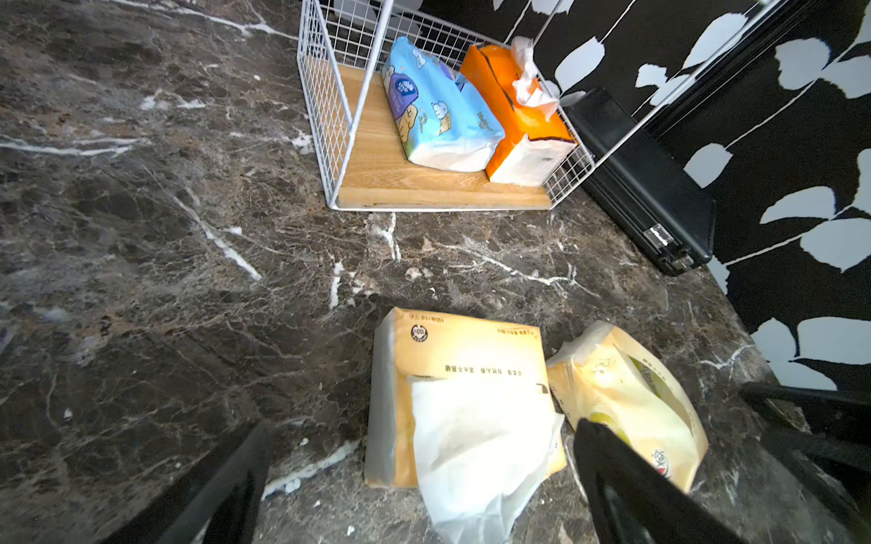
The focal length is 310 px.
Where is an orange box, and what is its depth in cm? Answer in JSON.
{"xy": [536, 146], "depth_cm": 33.5}
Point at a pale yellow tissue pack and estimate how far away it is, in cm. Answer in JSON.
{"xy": [612, 384], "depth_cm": 24.5}
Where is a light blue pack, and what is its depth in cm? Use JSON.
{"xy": [452, 133], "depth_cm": 31.1}
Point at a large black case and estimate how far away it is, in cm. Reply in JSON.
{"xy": [642, 187], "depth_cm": 44.5}
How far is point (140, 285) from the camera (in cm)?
18.9
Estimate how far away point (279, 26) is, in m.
0.36
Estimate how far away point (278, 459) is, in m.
0.18
